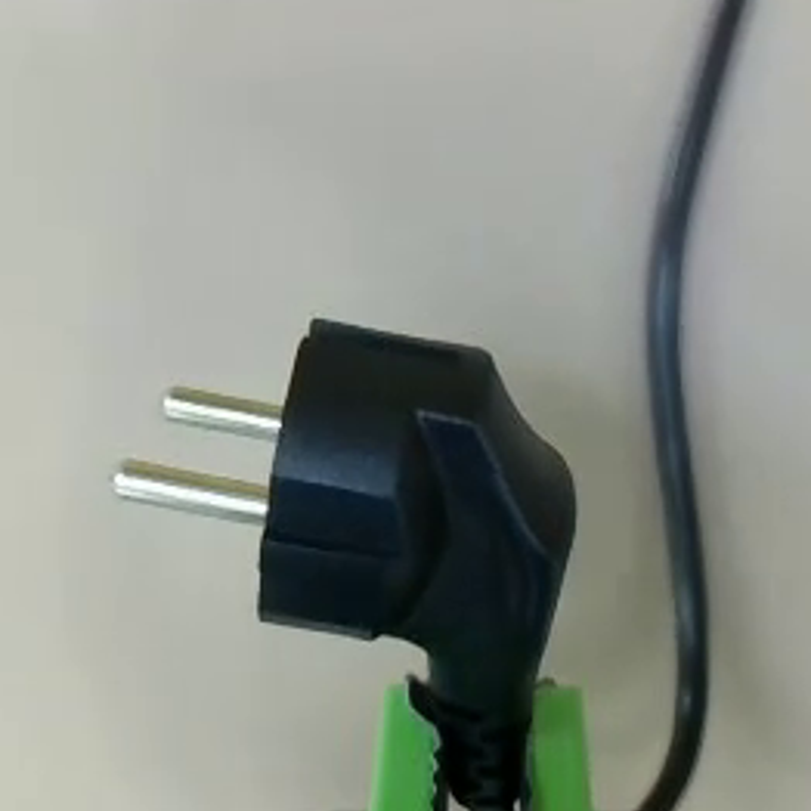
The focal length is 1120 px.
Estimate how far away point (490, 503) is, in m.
0.113
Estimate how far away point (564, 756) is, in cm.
12.8
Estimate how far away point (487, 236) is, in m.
0.230
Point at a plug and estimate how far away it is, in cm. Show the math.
Pixel: (416, 509)
Edge pixels: (315, 629), (514, 409)
Size in pixels = √((514 − 315)² + (629 − 409)²) = 297 px
Actual size ≈ 3.2 cm
Distance = focal length × actual size / size in pixels = 1120 × 3.2 / 297 = 12.1 cm
